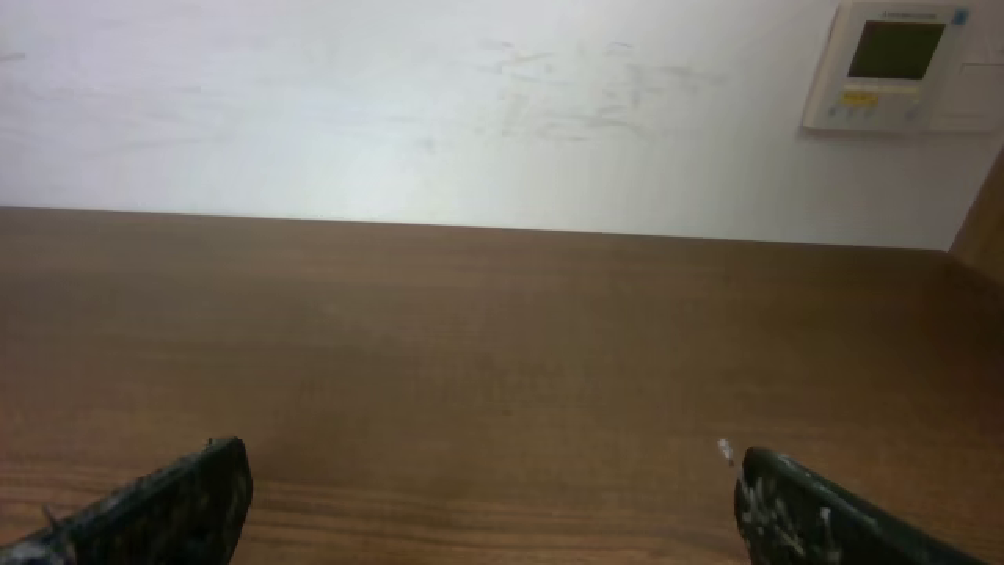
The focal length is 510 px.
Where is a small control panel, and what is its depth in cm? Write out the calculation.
Pixel: (894, 63)
Opposite edges: (821, 62), (953, 69)
Apparent size = √((953 − 821)² + (69 − 62)²) = 132 px
Physical size ≈ 14.7 cm
Distance = focal length × physical size ÷ apparent size = 510 × 14.7 ÷ 132 = 56.8 cm
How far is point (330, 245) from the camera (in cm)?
56.3
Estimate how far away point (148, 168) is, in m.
0.600
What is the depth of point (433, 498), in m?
0.285
